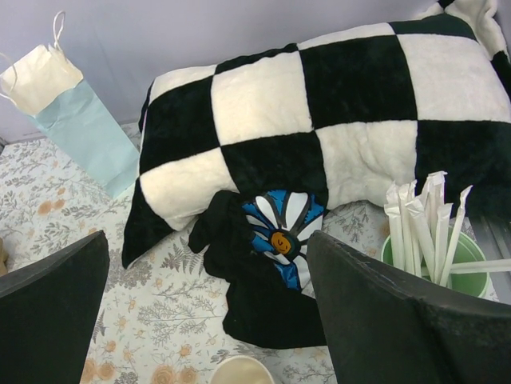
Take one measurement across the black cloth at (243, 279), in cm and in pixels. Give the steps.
True size ≈ 25.6 cm
Edges: (199, 218), (292, 347)
Size in the image = √((292 − 199)² + (347 − 218)²) = 159 px
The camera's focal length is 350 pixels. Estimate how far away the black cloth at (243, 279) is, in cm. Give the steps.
Depth = focal length × true size ÷ size in the image = 350 × 25.6 ÷ 159 = 56.4 cm
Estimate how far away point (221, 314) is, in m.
0.575
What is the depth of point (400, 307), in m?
0.077
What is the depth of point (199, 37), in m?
0.722
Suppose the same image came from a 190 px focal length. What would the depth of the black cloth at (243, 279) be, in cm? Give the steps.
Depth = focal length × true size ÷ size in the image = 190 × 25.6 ÷ 159 = 30.6 cm
